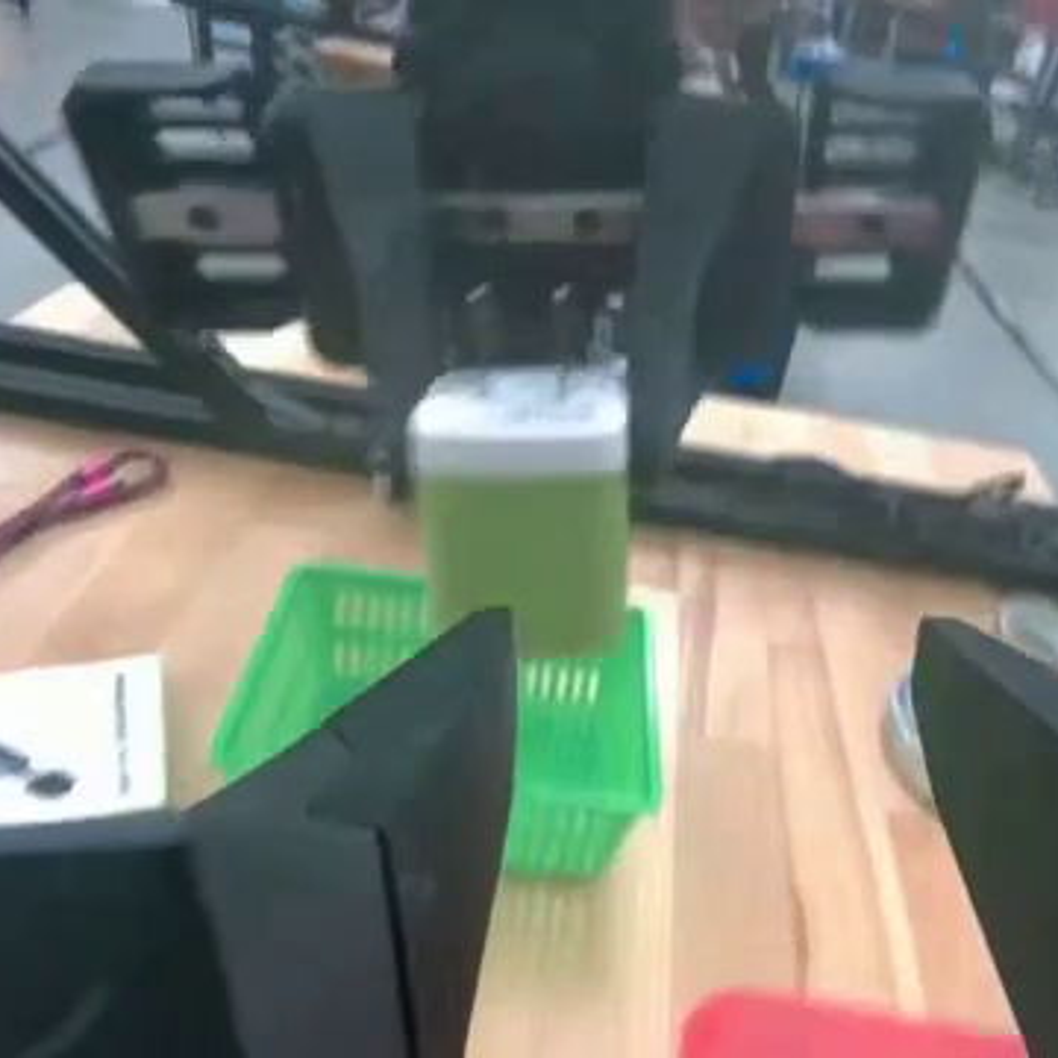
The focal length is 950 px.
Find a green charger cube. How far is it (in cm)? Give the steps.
Pixel: (515, 427)
Endpoints: (418, 512), (627, 512)
Size in the image = 627 - 418 = 209 px
Actual size ~ 3.3 cm
Depth = focal length * actual size / size in the image = 950 * 3.3 / 209 = 15.0 cm
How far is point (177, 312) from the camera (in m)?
0.217
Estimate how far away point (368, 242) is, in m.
0.178
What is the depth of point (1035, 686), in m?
0.087
